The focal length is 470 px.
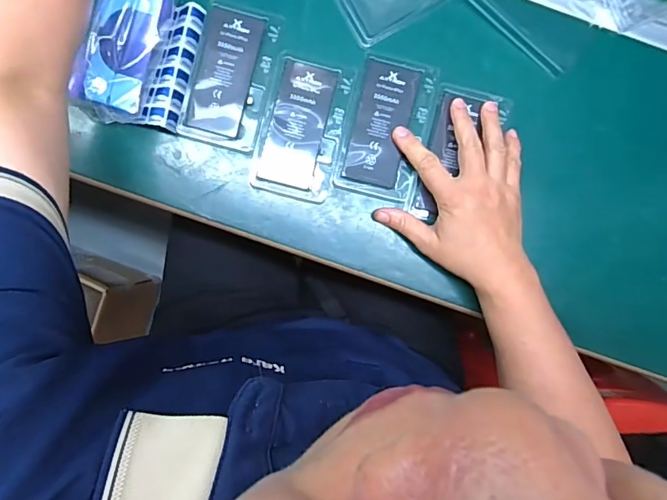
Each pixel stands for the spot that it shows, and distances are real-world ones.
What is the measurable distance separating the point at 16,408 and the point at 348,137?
34.2cm

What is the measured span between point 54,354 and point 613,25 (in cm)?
53.6

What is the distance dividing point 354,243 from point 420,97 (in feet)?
0.489

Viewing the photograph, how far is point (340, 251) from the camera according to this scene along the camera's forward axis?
455 millimetres

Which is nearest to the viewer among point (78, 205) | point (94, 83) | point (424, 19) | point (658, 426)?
point (94, 83)

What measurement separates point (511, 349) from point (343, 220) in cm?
18.8

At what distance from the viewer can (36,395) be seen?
0.186m

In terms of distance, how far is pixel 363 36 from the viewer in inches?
17.28

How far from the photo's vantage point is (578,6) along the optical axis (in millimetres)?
457

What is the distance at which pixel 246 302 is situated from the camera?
609 millimetres

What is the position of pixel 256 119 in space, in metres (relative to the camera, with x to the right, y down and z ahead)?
(-0.072, -0.121, 0.434)

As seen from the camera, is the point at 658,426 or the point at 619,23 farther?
the point at 658,426

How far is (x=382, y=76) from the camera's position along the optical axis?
44.0 cm

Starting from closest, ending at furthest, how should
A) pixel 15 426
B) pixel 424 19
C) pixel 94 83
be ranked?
pixel 15 426 < pixel 94 83 < pixel 424 19

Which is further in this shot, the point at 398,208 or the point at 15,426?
the point at 398,208

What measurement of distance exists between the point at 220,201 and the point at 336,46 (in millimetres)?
180

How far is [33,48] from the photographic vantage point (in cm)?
29.0

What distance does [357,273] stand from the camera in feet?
1.488

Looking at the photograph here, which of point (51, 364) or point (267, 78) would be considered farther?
point (267, 78)

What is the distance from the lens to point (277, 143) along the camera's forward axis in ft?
1.434

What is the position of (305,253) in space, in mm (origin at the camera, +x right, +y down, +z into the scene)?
(-28, 3, 455)

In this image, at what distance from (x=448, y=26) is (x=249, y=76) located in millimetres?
190

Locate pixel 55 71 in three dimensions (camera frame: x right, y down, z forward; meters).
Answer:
(-0.192, -0.123, 0.312)
